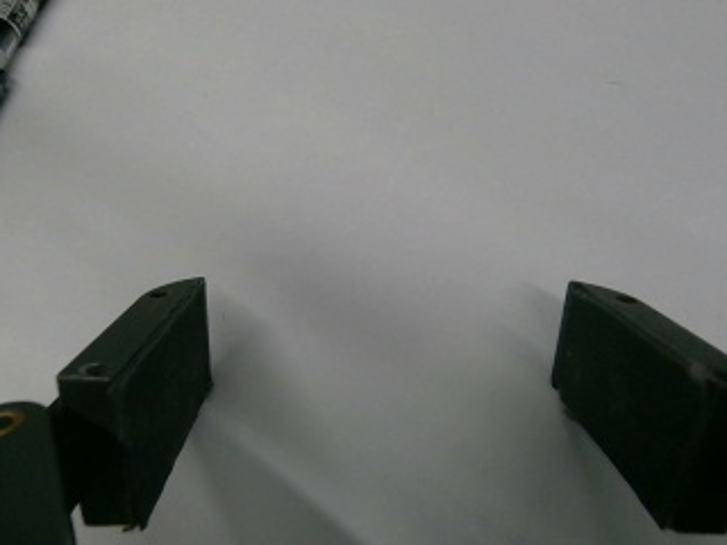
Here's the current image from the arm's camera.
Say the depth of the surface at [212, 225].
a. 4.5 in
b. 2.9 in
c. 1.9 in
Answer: a
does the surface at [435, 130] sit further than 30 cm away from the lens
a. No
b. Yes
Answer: a
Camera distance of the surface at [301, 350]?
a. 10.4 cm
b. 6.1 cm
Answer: a
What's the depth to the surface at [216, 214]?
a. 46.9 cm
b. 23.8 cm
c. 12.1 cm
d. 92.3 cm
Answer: c
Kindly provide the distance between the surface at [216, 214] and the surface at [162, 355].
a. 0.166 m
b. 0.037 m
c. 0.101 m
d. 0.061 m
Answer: d
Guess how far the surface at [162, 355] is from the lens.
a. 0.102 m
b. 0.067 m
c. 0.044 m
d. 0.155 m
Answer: b
